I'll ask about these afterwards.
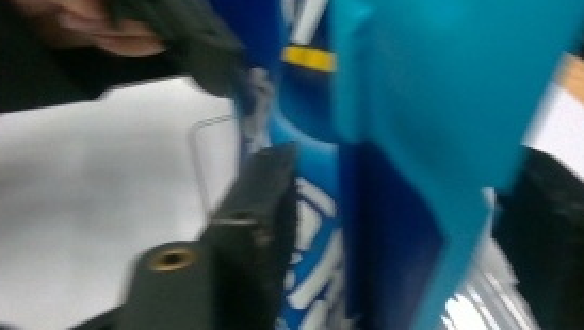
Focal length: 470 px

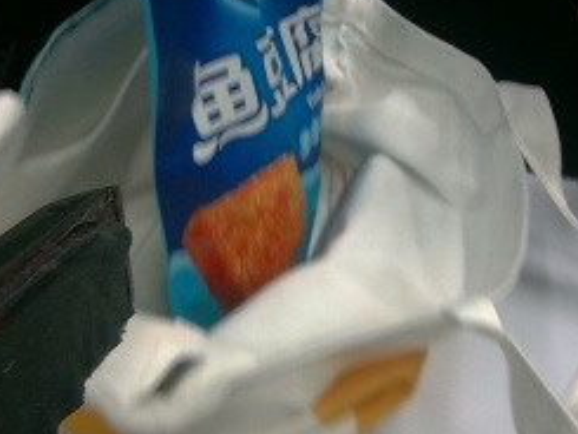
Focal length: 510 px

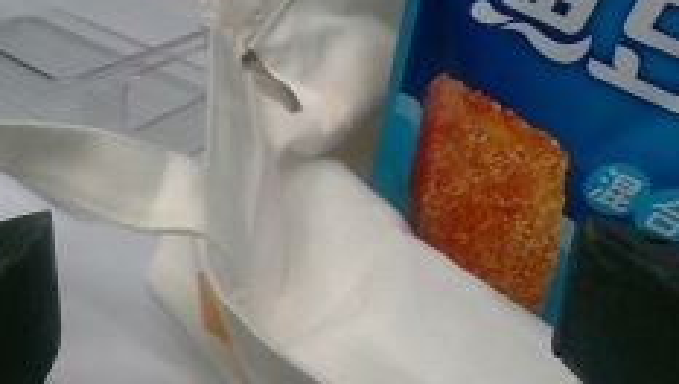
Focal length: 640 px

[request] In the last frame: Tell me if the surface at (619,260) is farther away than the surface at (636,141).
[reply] No
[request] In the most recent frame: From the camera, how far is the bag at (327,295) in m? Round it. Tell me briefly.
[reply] Close to 0.20m.
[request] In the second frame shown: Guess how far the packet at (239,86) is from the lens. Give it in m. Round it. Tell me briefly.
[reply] Approximately 0.22m.
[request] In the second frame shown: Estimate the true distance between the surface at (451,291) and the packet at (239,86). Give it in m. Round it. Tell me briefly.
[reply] 0.14m or so.
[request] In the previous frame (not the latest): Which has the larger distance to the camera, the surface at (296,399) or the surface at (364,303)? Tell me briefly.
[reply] Looks like the surface at (364,303).
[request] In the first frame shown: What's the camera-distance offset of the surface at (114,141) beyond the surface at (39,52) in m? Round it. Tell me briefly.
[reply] 0.15m.
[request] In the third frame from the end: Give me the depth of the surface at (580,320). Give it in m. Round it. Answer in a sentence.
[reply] It's about 0.07m away.
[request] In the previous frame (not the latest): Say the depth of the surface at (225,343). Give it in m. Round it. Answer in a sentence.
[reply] It's roughly 0.22m from the lens.
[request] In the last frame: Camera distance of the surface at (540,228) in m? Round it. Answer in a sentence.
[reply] The camera is 0.22m from the surface at (540,228).
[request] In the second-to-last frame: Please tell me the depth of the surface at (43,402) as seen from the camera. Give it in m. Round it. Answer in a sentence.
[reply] I'd estimate 0.07m.
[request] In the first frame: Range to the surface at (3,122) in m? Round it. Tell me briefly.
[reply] 0.45m.
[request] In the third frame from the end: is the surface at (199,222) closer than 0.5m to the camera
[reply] Yes
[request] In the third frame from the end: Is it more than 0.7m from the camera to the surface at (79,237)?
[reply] No
